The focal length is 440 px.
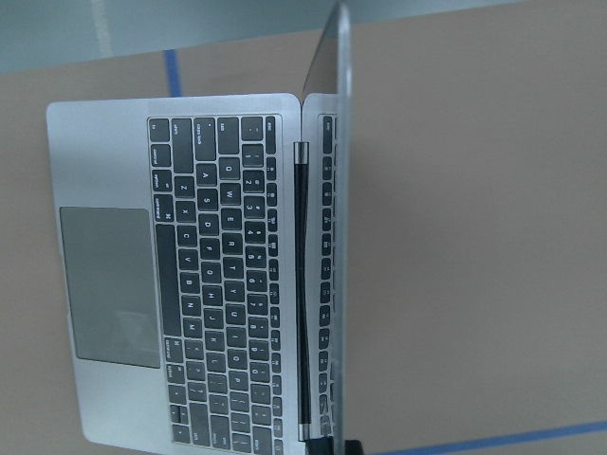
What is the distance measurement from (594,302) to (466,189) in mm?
157

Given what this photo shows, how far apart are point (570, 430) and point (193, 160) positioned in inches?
16.32

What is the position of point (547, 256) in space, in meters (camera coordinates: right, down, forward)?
(0.209, 0.023, 0.377)

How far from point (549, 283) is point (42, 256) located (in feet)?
1.443

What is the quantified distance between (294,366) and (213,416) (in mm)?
89

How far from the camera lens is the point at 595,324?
0.390m

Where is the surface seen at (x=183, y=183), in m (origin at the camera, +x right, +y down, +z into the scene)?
(-0.092, -0.035, 0.336)

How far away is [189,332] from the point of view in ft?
1.195

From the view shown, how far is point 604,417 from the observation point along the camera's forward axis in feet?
1.329

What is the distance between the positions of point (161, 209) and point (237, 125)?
90mm

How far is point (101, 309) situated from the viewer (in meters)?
0.378

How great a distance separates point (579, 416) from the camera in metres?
0.405

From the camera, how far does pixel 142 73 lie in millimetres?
362

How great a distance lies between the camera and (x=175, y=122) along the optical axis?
329 millimetres

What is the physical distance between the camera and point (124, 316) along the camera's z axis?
1.229ft

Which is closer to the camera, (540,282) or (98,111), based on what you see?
(98,111)

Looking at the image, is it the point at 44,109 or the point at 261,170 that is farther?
the point at 44,109

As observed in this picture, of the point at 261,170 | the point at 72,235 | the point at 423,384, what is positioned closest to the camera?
the point at 261,170

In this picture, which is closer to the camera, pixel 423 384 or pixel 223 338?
pixel 223 338

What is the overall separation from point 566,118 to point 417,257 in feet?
0.538

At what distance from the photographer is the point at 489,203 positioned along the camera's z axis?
36.7 cm

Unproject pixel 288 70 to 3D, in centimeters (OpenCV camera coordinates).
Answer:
(-1.2, -12.9, 35.8)

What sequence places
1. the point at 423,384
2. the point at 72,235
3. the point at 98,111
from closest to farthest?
the point at 98,111, the point at 72,235, the point at 423,384
